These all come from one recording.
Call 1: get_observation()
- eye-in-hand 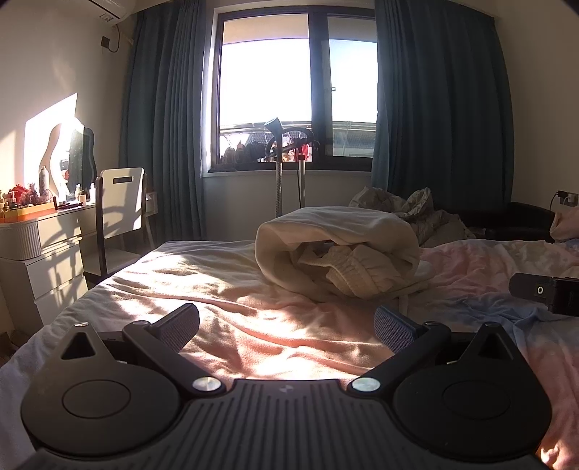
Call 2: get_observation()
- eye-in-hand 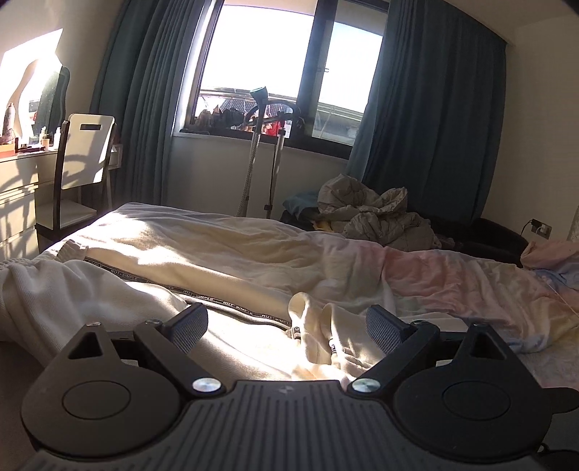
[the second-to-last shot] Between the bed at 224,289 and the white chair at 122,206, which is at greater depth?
Between the white chair at 122,206 and the bed at 224,289, the one that lies farther from the camera is the white chair.
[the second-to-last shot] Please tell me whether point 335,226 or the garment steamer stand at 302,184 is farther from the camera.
Of the two, point 335,226 and the garment steamer stand at 302,184, the farther is the garment steamer stand at 302,184.
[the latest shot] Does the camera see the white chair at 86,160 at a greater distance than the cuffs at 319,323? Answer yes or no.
yes
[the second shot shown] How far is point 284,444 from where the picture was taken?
The estimated depth of point 284,444 from the camera is 0.04 metres.
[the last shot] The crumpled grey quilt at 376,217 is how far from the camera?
The camera depth at the crumpled grey quilt at 376,217 is 1.31 metres.
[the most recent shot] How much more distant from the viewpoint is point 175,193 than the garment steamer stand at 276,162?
The extra depth of point 175,193 over the garment steamer stand at 276,162 is 0.37 metres.
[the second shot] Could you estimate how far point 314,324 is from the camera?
Point 314,324 is at a depth of 0.30 metres.
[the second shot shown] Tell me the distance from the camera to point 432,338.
Point 432,338 lies at roughly 0.08 metres from the camera.
